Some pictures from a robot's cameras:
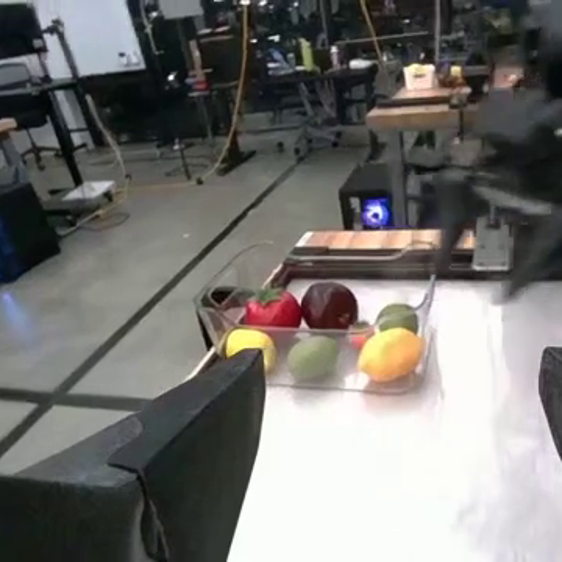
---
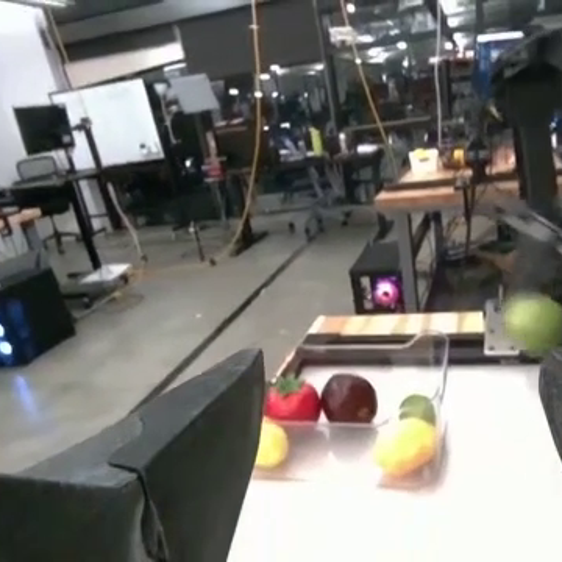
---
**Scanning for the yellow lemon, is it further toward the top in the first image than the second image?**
Yes

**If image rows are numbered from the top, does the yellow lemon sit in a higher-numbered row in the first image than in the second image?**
No

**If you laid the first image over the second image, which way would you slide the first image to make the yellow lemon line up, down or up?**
Down

